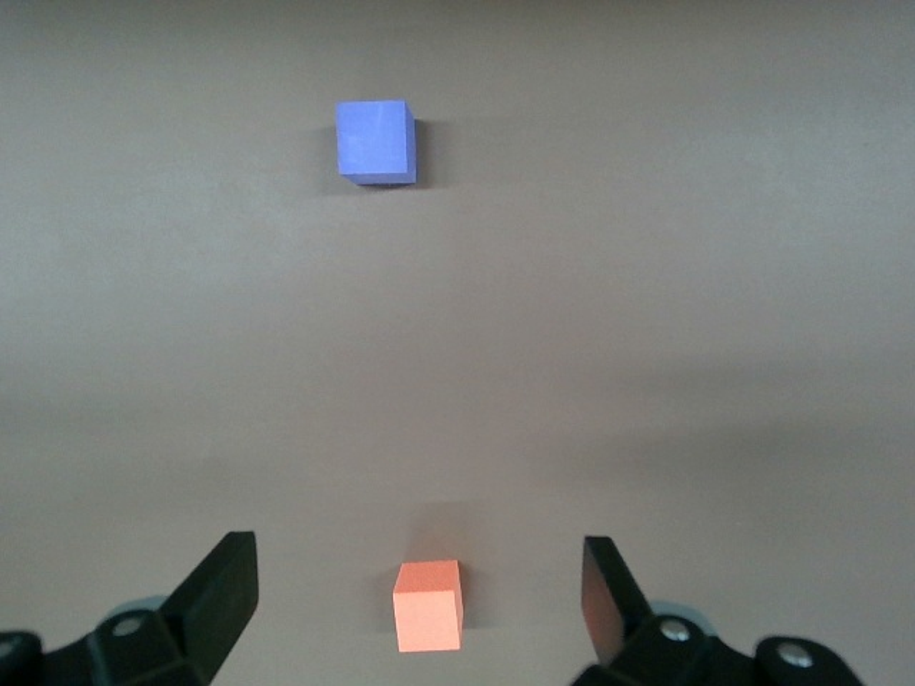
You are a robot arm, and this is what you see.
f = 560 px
Q1. If you cropped rows off the bottom of the photo one at a time, which of the orange block @ column 426, row 589 or the blue block @ column 376, row 132 would disappear first?
A1. the orange block

Q2. Suppose the picture is drawn on a screen starting at its top row. Which shows up first, the orange block @ column 426, row 589 or the blue block @ column 376, row 132?
A2. the blue block

